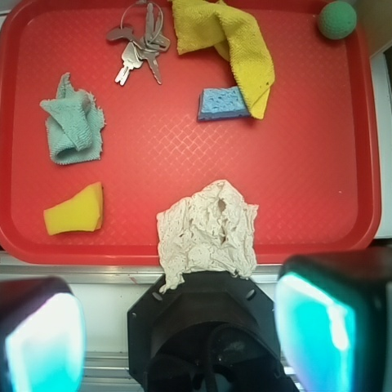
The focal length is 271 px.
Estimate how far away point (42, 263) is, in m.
0.281
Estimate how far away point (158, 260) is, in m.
0.282
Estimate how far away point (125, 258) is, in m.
0.280
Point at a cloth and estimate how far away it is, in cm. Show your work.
Position in the image: (73, 122)
Edges: (46, 123), (102, 112)
Span in the image = √((102 − 46)² + (123 − 112)²) = 57 px
Actual span ≈ 6.1 cm
Distance = focal length × actual span / span in the image = 271 × 6.1 / 57 = 29.0 cm
